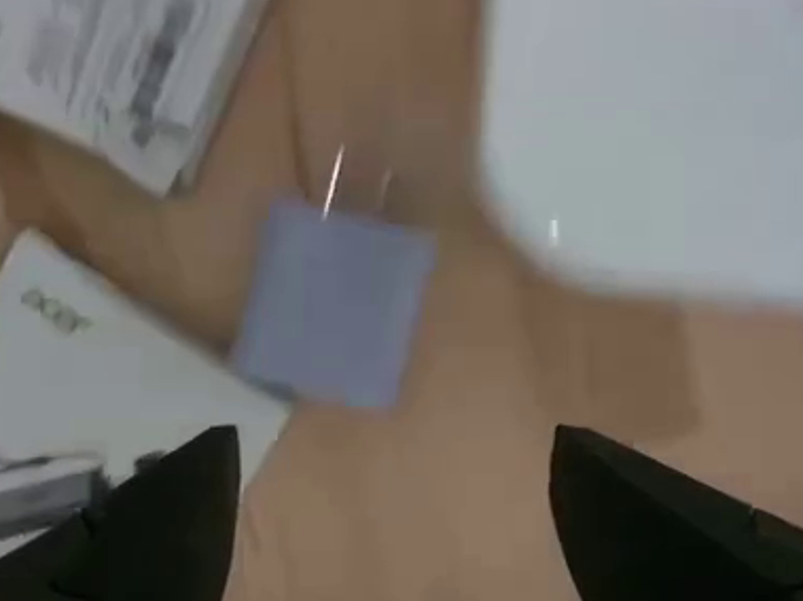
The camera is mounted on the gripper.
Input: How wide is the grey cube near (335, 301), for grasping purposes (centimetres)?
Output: About 4.5 centimetres across.
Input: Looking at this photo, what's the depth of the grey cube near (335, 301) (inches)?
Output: The depth is 7.3 inches.
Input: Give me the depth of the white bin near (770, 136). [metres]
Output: Looks like 0.177 metres.
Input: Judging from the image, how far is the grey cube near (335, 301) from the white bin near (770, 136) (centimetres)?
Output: Around 12.1 centimetres.
